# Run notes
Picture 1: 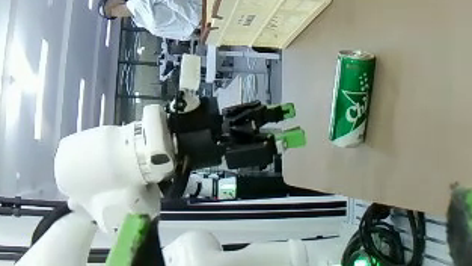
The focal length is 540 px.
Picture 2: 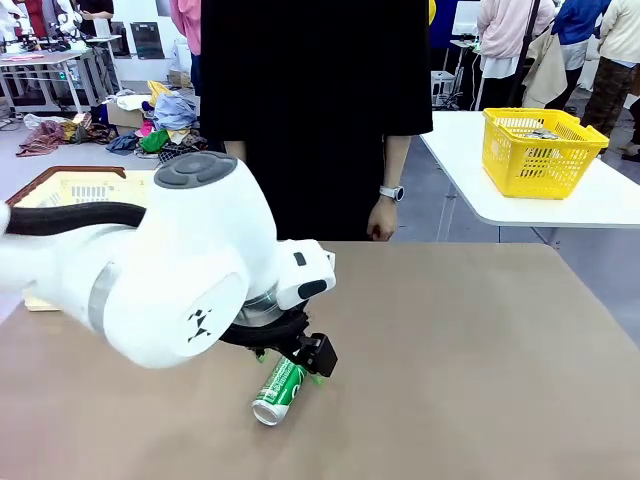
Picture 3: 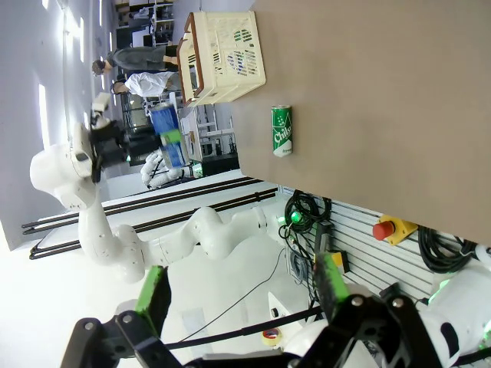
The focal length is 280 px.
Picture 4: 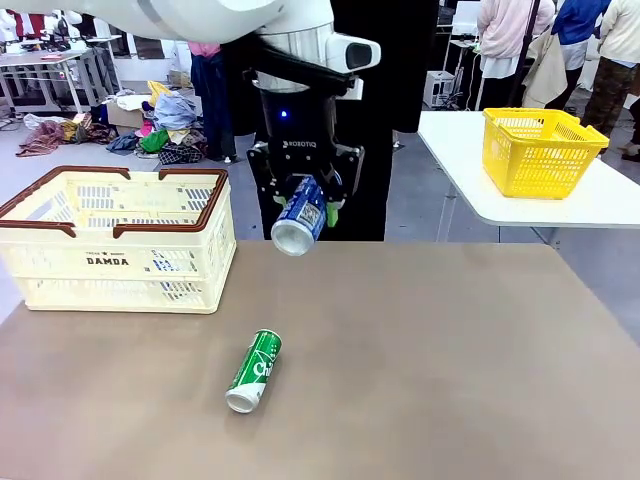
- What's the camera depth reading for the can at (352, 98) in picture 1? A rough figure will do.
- I'd estimate 774 millimeters.
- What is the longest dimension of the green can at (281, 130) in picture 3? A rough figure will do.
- It's about 134 millimeters long.
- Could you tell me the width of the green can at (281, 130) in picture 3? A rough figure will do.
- About 53 millimeters.
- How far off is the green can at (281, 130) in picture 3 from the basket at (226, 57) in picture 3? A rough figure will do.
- Straight line: 277 millimeters.
